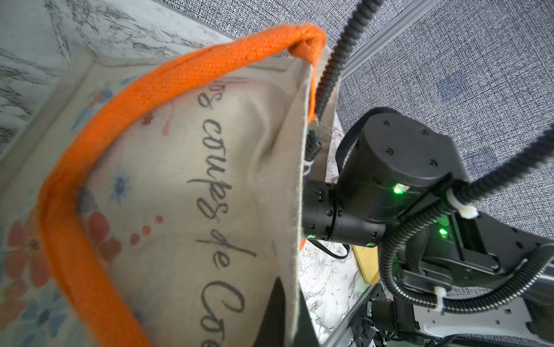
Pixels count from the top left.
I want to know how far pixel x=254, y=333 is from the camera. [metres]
It's about 0.078 metres away.

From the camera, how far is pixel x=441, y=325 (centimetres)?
Pixel x=441, y=325 sits about 36.3 centimetres away.

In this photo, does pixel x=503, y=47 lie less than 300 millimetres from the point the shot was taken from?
No

